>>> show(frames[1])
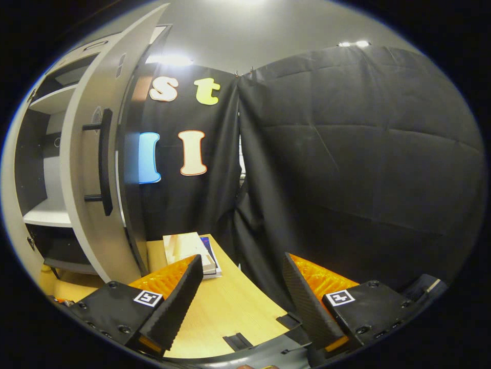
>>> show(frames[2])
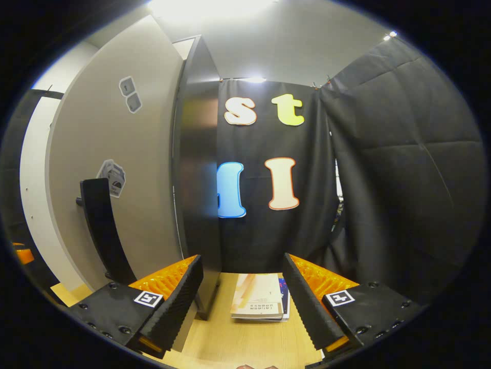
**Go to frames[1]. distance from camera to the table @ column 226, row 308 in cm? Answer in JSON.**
{"value_cm": 40.7}

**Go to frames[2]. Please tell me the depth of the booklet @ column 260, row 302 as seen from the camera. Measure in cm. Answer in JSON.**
{"value_cm": 43.0}

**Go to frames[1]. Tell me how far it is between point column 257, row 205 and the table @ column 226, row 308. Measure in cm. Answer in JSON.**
{"value_cm": 71.0}

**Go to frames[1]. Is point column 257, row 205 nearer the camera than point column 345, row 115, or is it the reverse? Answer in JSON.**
{"value": "point column 345, row 115"}

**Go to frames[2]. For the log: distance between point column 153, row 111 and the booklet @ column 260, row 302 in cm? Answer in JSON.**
{"value_cm": 67.4}

